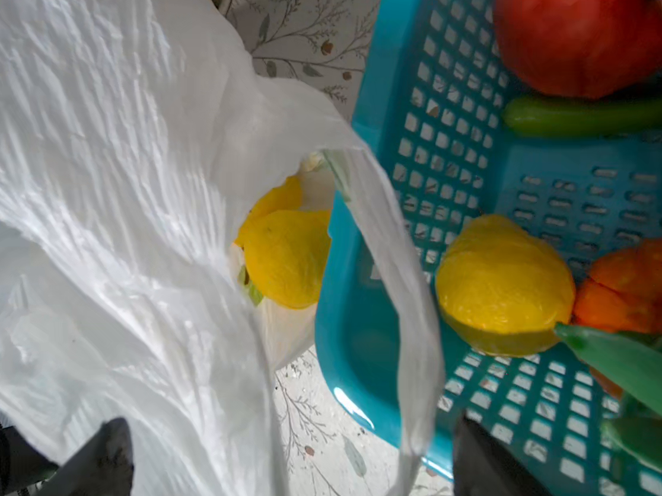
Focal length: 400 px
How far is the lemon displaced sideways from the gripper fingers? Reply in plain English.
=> I'd say 3.5 inches to the right.
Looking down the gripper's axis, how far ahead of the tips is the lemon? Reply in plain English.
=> The lemon is 2.9 inches ahead.
